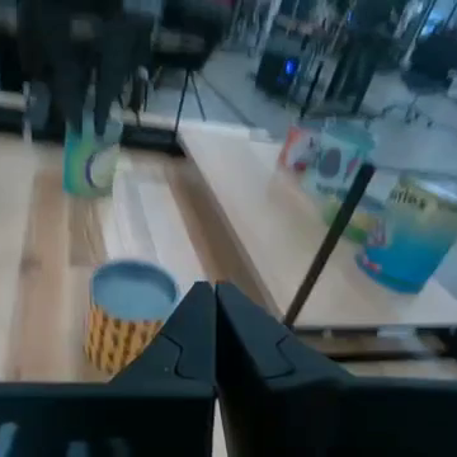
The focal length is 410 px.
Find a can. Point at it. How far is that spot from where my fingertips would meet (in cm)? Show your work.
Where the fingertips would meet: pixel (210, 300), depth ≈ 10.9 cm
Can: pixel (430, 208), depth ≈ 33.7 cm
Forward = object depth - fingertip depth = 33.7 - 10.9 = 22.8 cm
Right of the fingertips ≈ 20.6 cm
Down from the fingertips ≈ -3.7 cm
Total distance = sqrt(forward^2 + right^2 + down^2) = sqrt(22.8^2 + 20.6^2 + (-3.7)^2) = 30.9 cm
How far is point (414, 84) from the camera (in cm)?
465.8
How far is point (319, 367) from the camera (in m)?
0.06
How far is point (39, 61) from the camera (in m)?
0.27
